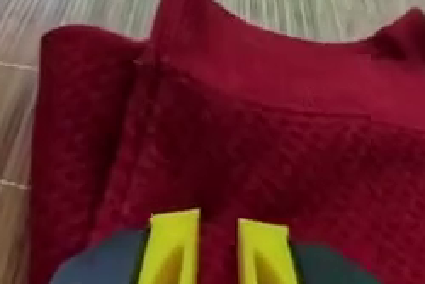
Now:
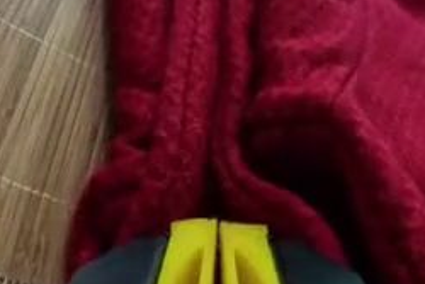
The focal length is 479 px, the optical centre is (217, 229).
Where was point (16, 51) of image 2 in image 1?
out of view
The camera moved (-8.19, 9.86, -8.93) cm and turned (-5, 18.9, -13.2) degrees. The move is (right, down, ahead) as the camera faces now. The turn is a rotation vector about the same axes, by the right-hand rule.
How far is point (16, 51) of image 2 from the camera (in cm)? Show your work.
Match in image 1: out of view, so can't triangulate
Depth by eye ≈ 21.6 cm
